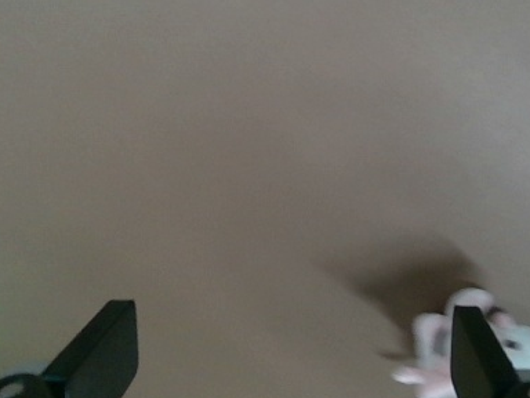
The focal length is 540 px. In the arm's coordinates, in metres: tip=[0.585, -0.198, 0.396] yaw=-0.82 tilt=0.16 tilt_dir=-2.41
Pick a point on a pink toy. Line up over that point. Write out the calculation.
Pink toy: pixel (527, 347)
Going straight down, the gripper lands at: (318, 103)
Error right in the image ~ 0.202 m
Error up in the image ~ -0.234 m
Image right, in the arm's axes = (cos(yaw), sin(yaw)) = (cos(-0.82), sin(-0.82)) = (0.682, -0.731)
Image up, in the arm's axes = (-sin(yaw), cos(yaw)) = (0.731, 0.682)
Move = error right * image right + error up * image up = 0.202 * (0.682, -0.731) + (-0.234) * (0.731, 0.682) = (-0.033, -0.307) m
Goal = tip + move = (0.585, -0.198) + (-0.033, -0.307) = (0.552, -0.505) m
Distance to move = sqrt((-0.033)**2 + (-0.307)**2) = 0.309 m
Lined up already (within 0.02 m)? 0.309 >= 0.02, so no
